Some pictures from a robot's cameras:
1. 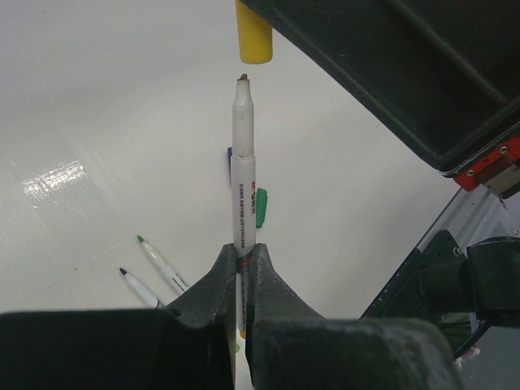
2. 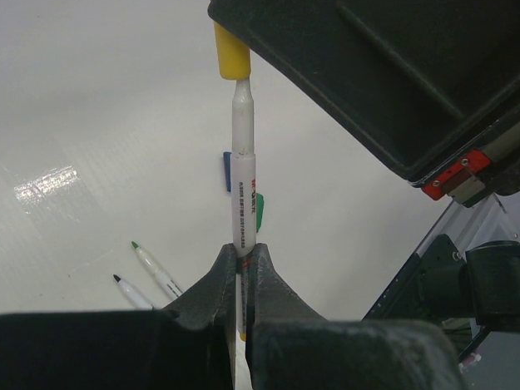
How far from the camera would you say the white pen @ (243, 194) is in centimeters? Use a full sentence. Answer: The picture puts the white pen @ (243, 194) at a depth of 13.1 centimetres.
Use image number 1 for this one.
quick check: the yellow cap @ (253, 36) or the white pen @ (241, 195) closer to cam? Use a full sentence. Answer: Between the yellow cap @ (253, 36) and the white pen @ (241, 195), the lens is nearest to the yellow cap.
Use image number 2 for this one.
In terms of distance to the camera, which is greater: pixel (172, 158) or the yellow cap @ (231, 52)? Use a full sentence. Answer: Of pixel (172, 158) and the yellow cap @ (231, 52), the one farther from the camera is pixel (172, 158).
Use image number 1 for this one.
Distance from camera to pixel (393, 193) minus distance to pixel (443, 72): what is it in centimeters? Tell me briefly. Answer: The range offset of pixel (393, 193) beyond pixel (443, 72) is 37.1 centimetres.
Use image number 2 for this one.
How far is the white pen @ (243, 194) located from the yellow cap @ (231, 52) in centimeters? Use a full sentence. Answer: Measured point to point, the white pen @ (243, 194) and the yellow cap @ (231, 52) are 5.3 centimetres apart.
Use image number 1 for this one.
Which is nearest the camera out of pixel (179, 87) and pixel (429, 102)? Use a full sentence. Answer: Between pixel (179, 87) and pixel (429, 102), the lens is nearest to pixel (429, 102).
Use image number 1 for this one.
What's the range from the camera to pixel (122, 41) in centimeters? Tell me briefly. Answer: The range from the camera to pixel (122, 41) is 32.5 centimetres.
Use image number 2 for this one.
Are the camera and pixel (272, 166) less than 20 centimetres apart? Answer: no
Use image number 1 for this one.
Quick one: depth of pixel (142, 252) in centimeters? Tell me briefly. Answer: The depth of pixel (142, 252) is 27.5 centimetres.
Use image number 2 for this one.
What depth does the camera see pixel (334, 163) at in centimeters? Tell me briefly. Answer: The distance from the camera to pixel (334, 163) is 42.7 centimetres.
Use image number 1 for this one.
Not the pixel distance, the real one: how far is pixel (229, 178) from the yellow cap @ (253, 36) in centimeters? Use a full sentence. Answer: Taking depth into account, pixel (229, 178) and the yellow cap @ (253, 36) are 24.4 centimetres apart.
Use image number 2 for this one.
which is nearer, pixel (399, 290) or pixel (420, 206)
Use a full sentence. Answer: From the camera's viewpoint, the closer of pixel (399, 290) and pixel (420, 206) is pixel (399, 290).
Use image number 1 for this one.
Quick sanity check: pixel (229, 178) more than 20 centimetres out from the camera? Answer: yes
